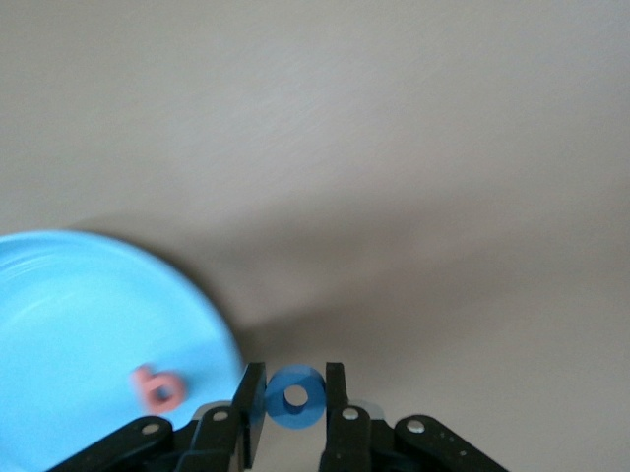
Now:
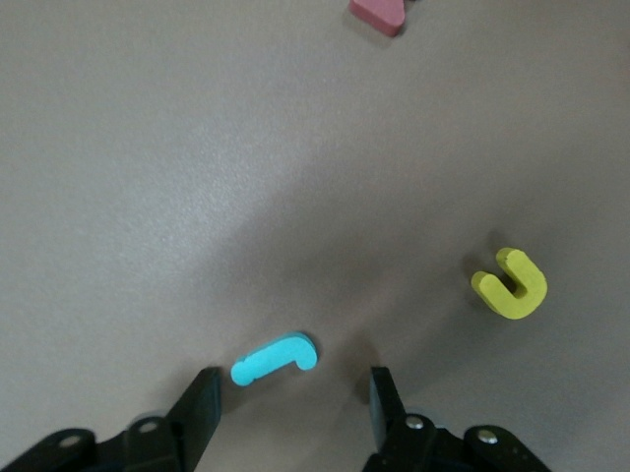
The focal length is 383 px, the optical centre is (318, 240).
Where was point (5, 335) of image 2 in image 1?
[556, 212]
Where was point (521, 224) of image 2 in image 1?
out of view
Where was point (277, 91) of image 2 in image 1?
out of view
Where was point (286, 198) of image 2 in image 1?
out of view
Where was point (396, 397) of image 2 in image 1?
on the gripper
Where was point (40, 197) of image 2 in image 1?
[617, 138]
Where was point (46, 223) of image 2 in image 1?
[611, 156]
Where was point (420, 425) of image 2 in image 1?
on the gripper
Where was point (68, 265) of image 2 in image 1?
[609, 186]
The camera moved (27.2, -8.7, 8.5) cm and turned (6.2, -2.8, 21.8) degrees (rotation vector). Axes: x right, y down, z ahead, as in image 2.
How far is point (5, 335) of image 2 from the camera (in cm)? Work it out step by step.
Match in image 1: (556, 212)
Lens distortion: small
Corrected for the turn = (556, 212) rotated by (-6.2, 2.8, -21.8) degrees = (558, 161)
Shift in x = 558 - 5 = 553 px
Pixels from centre = 558 - 318 = 240 px
Depth = (focal length * move right - pixels from centre * move ahead) / shift = (383 * 27.2 - 240 * 8.5) / 553 = (10417.6 - 2040) / 553 = 8377.6 / 553 = 15.1 cm
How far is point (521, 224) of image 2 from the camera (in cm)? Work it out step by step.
Match in image 1: out of view, so can't triangulate
Depth ≈ 15.6 cm
